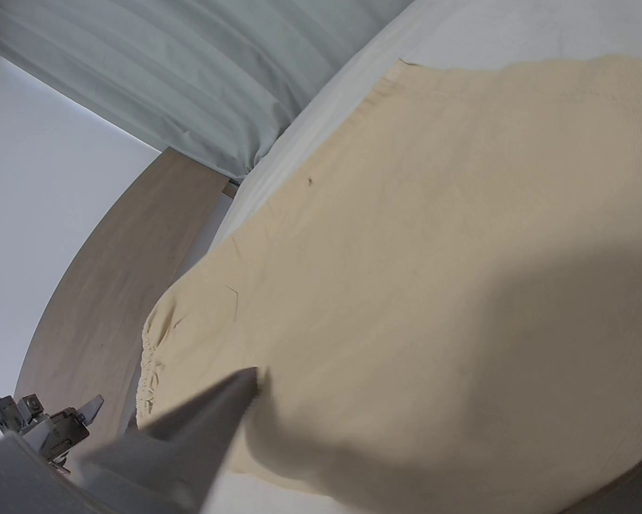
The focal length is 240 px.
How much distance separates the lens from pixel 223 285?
256 millimetres

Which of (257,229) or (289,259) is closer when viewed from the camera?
(289,259)

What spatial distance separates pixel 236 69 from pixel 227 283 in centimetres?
99.3

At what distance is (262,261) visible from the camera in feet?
0.858

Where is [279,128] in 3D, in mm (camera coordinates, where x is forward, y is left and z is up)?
(1003, 195, 579)

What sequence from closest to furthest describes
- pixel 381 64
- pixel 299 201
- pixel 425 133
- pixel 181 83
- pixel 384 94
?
pixel 425 133
pixel 384 94
pixel 299 201
pixel 381 64
pixel 181 83

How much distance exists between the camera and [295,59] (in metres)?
0.781

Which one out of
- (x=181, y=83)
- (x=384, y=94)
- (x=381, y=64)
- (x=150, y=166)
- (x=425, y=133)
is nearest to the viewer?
(x=425, y=133)

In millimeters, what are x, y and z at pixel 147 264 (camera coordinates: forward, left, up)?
(845, 690, -34)

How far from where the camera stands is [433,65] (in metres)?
0.161

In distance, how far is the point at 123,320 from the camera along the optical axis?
0.710 meters

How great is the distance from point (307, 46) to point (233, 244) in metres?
0.926

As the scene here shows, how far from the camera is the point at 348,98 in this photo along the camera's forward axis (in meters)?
0.345

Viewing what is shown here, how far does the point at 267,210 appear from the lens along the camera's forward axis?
0.849 feet

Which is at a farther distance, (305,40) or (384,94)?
(305,40)

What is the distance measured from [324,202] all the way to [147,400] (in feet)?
1.036

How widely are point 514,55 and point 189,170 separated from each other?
134.9 cm

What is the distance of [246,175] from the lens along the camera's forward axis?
1.239 m

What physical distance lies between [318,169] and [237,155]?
1.099 metres

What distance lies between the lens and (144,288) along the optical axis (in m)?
0.802

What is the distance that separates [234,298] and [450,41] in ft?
1.111

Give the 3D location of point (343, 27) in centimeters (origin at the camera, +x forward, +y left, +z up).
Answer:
(66.2, -6.5, 84.3)

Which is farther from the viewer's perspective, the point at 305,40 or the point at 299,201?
the point at 305,40
